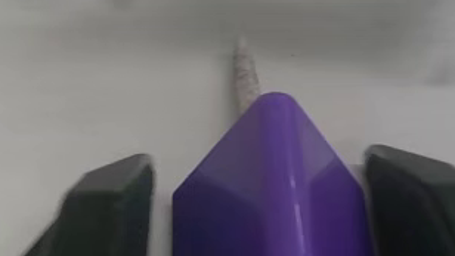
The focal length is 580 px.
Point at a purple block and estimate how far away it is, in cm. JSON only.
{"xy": [272, 241], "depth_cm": 7.2}
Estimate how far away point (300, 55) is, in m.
0.12
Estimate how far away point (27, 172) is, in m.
0.11
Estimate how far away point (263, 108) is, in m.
0.09
